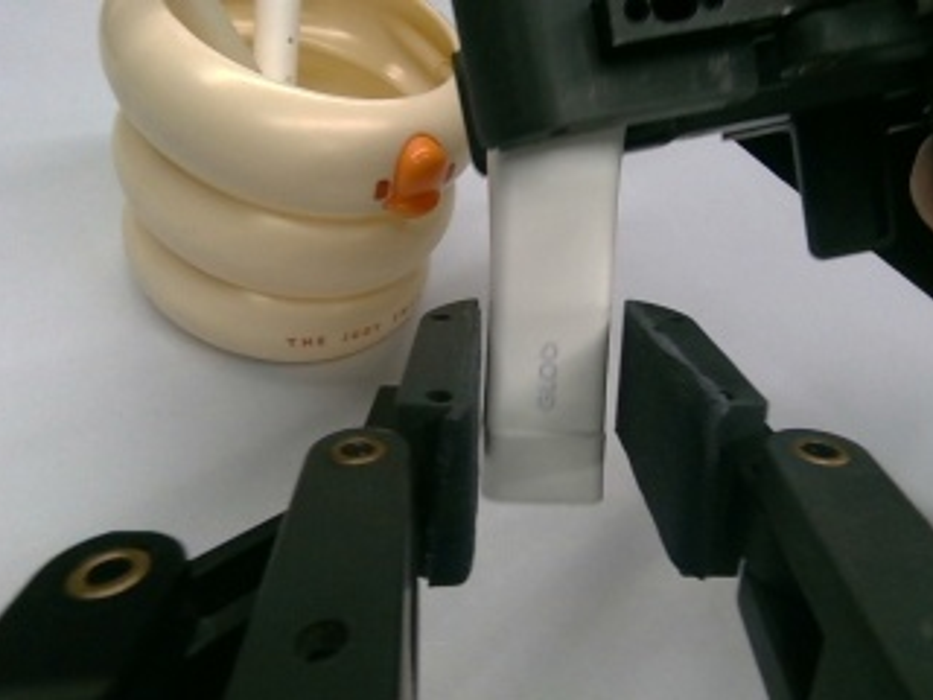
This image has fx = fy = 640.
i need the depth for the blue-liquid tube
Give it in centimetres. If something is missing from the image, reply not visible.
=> not visible
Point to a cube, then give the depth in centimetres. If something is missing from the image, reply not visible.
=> not visible
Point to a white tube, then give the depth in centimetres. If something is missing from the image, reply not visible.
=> <552, 351>, 9 cm
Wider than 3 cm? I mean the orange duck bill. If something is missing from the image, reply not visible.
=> no
